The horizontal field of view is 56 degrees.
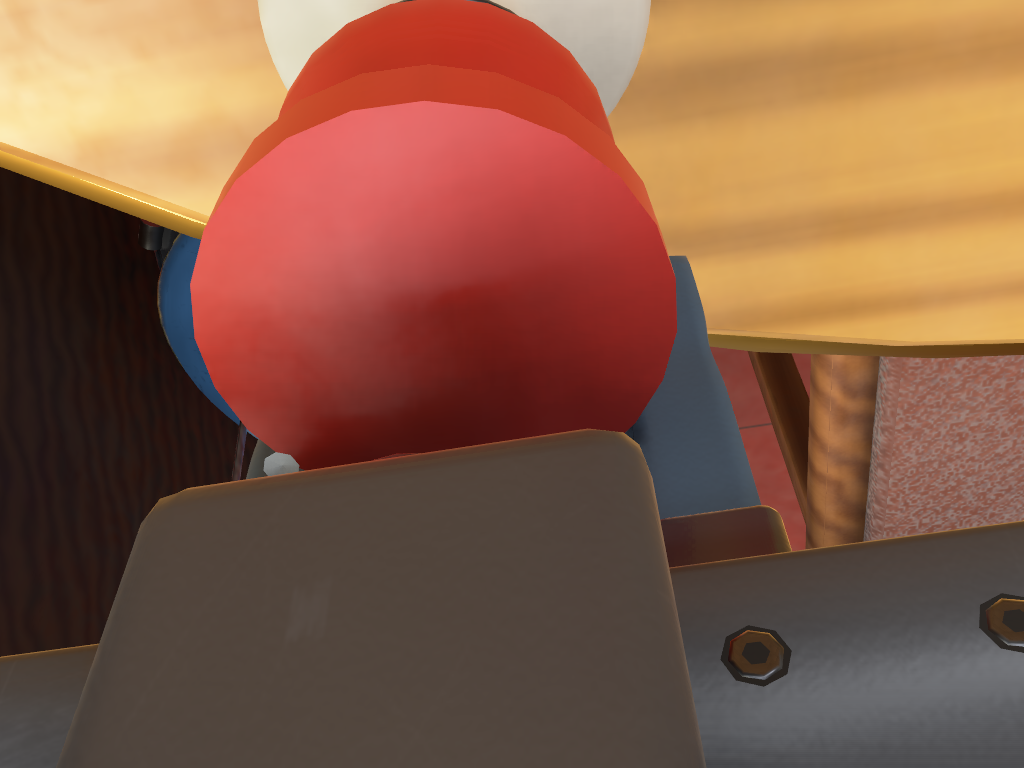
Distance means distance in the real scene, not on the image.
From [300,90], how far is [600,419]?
4.7cm

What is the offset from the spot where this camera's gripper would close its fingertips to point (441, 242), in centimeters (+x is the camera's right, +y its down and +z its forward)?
(-0.4, 1.0, -7.9)

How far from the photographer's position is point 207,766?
0.04 m

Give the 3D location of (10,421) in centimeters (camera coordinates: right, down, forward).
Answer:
(-44.7, 3.3, 85.4)

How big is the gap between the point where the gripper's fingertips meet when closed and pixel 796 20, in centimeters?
16.6

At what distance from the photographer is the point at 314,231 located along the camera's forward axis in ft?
0.26

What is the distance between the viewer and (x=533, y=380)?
0.282ft

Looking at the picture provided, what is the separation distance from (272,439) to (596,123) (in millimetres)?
47

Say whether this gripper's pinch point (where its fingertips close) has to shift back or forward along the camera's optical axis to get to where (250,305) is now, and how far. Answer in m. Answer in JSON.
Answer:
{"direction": "back", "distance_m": 0.074}

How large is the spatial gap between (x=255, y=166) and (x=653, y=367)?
40 millimetres

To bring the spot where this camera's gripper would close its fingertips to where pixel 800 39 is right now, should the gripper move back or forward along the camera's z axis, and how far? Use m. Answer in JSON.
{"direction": "forward", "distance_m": 0.121}

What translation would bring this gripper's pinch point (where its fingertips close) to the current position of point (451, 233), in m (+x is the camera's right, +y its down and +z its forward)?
(-0.003, 0.009, -0.079)

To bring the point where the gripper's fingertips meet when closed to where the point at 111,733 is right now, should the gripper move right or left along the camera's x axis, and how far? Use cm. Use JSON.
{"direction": "left", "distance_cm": 1.7}

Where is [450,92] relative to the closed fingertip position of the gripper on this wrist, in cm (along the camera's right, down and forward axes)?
(-0.3, -0.2, -8.1)

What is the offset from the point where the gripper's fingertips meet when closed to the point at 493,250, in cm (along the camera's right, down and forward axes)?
(0.1, 1.1, -7.8)

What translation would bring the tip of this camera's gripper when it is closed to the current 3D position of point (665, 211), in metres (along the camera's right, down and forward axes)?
(0.052, -0.035, 0.157)

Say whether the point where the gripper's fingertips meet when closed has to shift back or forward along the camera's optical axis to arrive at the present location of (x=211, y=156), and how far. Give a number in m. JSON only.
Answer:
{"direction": "forward", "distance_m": 0.140}

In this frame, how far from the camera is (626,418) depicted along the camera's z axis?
3.70 inches

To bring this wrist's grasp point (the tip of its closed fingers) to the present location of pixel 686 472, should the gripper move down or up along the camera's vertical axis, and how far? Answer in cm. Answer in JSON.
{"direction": "down", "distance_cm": 3.0}

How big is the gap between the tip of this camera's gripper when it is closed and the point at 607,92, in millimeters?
34
